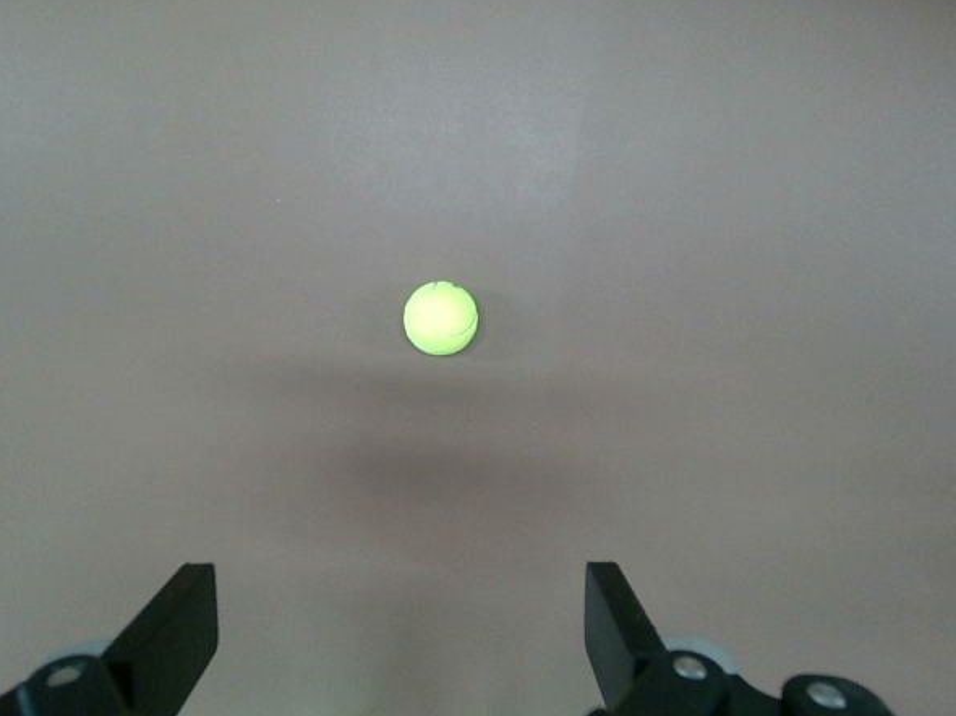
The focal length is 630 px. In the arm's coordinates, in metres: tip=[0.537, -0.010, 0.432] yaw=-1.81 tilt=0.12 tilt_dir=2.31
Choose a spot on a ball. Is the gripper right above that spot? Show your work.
Ball: at (441, 319)
Where the gripper would land: (460, 324)
Offset right in the image ≈ -0.015 m
Offset up in the image ≈ 0.004 m
Image right, in the arm's axes = (cos(yaw), sin(yaw)) = (cos(-1.81), sin(-1.81)) = (-0.237, -0.972)
Image up, in the arm's axes = (-sin(yaw), cos(yaw)) = (0.972, -0.237)
Move = offset right × image right + offset up × image up = -0.015 × (-0.237, -0.972) + 0.004 × (0.972, -0.237) = (0.007, 0.014) m
Goal = tip + move = (0.537, -0.010) + (0.007, 0.014) = (0.544, 0.004) m
Distance to move = √(0.007² + 0.014²) = 0.016 m
Lined up (within 0.02 m)? 0.016 < 0.02, so yes
